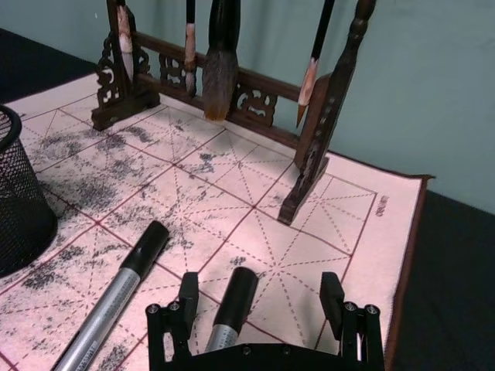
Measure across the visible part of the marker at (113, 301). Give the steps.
Real span ≈ 1.6 cm
Endpoints: (103, 295), (123, 308)
Apparent span = √((123 − 103)² + (308 − 295)²) = 24 px
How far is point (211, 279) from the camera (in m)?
0.24
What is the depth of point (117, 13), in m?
0.30
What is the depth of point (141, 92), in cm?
39.3
